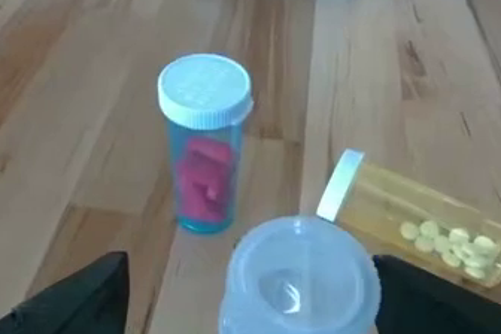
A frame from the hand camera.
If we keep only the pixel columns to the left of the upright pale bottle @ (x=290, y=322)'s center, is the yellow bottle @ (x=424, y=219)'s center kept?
No
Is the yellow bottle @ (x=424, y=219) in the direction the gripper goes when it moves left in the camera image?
No
